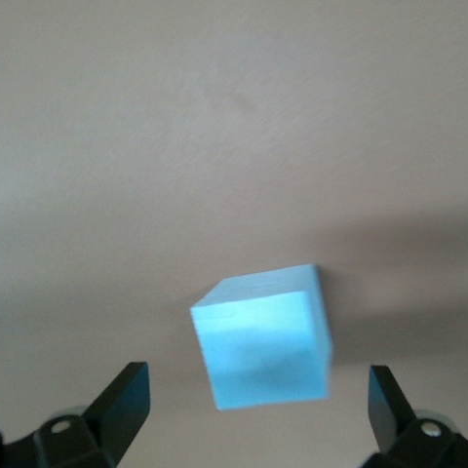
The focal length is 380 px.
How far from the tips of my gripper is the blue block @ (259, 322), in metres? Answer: 0.029
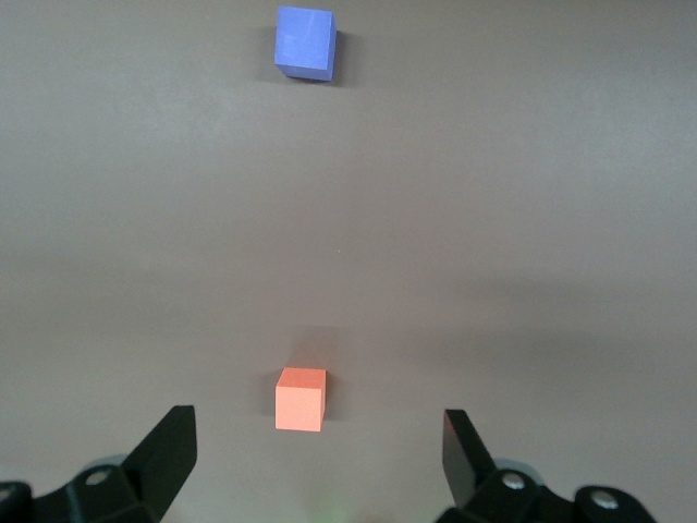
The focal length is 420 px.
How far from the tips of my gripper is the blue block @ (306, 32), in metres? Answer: 0.435
